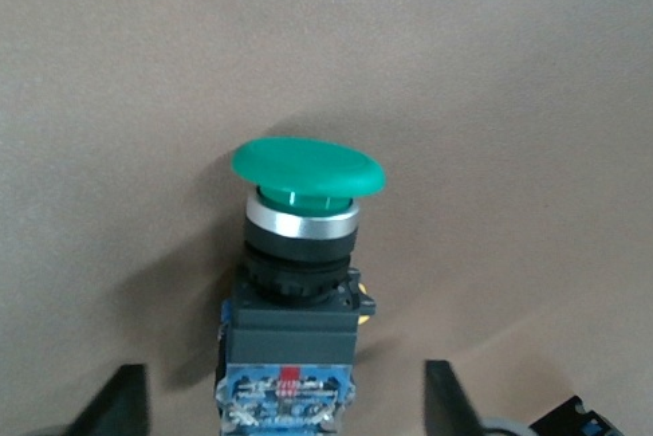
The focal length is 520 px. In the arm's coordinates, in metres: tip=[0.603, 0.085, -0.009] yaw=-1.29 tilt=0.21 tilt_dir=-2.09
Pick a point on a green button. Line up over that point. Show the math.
Green button: pixel (306, 176)
Spot straight below the gripper: (288, 378)
Error right in the picture ≈ 0.005 m
Error up in the picture ≈ 0.070 m
Picture right, in the arm's axes = (cos(yaw), sin(yaw)) = (cos(-1.29), sin(-1.29)) = (0.277, -0.961)
Picture up, in the arm's axes = (-sin(yaw), cos(yaw)) = (0.961, 0.277)
Move = error right * picture right + error up * picture up = 0.005 * (0.277, -0.961) + 0.070 * (0.961, 0.277) = (0.069, 0.015) m
Target = tip + move = (0.603, 0.085) + (0.069, 0.015) = (0.672, 0.100) m
Distance to move = sqrt(0.069^2 + 0.015^2) = 0.071 m
Lined up before moving (within 0.02 m)? 0.071 >= 0.02, so no
